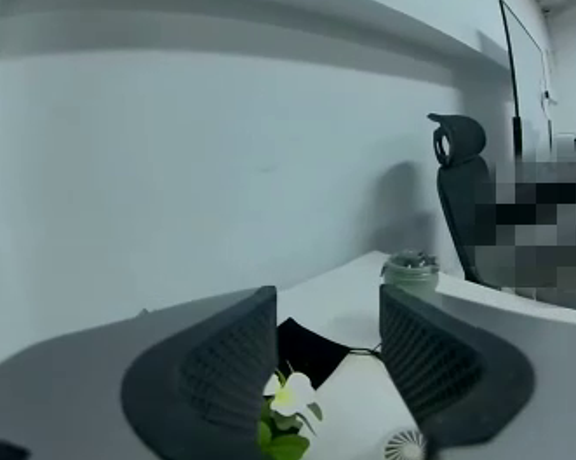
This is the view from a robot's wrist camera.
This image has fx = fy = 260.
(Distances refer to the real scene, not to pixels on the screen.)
how far is it the spot at pixel (159, 302) to the spot at pixel (522, 16)
Approximately 330.7 cm.

Which object lies further away from the lens, the spot at pixel (159, 302) or the spot at pixel (408, 114)?
The spot at pixel (408, 114).

What's the front-to-back distance from the spot at pixel (110, 253) to the spot at pixel (413, 96), relative to the camera?
Approximately 33.4 cm.

Which one is closer to the lens, the spot at pixel (522, 16) or the spot at pixel (120, 257), in this image?
The spot at pixel (120, 257).

For this image, is the spot at pixel (517, 2) less than 60 cm away from the camera?
No.

The spot at pixel (408, 114) and the spot at pixel (517, 2): distance?
Approximately 224.8 cm.

